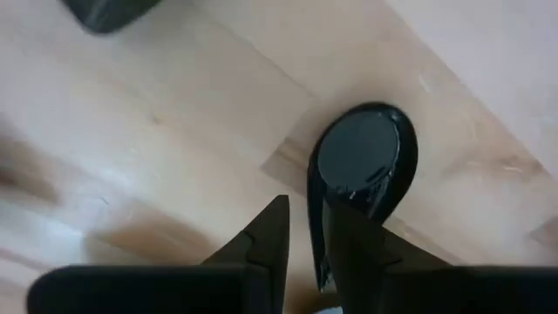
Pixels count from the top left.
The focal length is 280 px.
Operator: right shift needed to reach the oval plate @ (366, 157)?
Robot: Yep
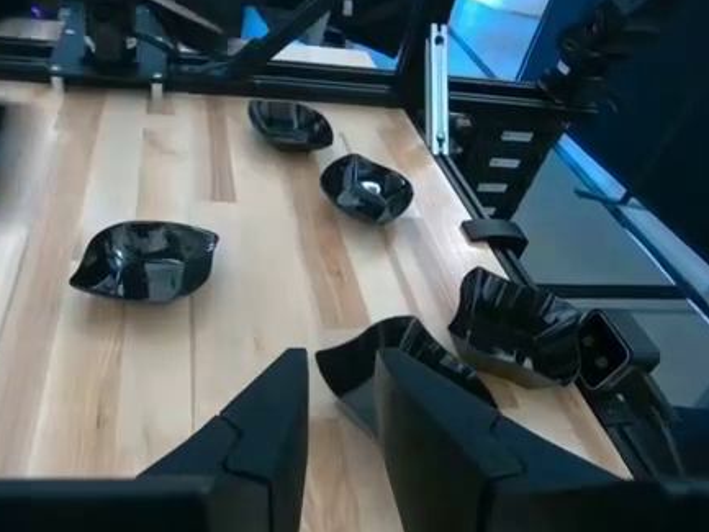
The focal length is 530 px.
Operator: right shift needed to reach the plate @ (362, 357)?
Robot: Yep
